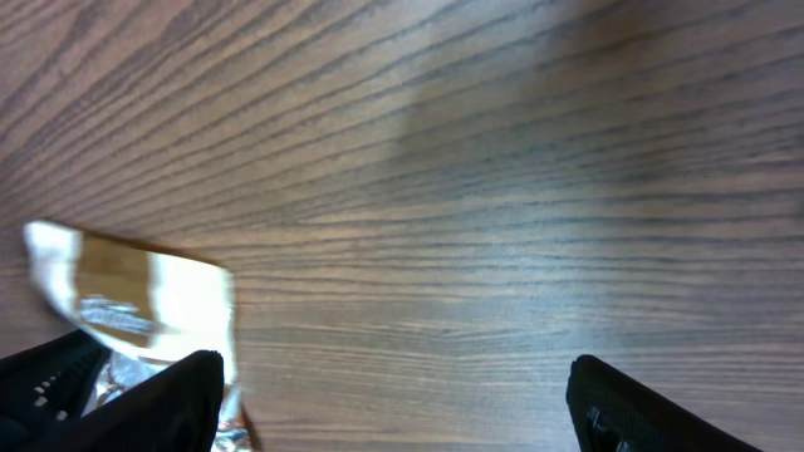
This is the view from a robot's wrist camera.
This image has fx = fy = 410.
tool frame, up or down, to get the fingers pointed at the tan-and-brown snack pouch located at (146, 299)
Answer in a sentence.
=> Go down.
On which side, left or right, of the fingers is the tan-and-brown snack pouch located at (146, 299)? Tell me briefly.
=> Left, no doubt.
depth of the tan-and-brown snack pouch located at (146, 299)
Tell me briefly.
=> Estimated at 29 centimeters.
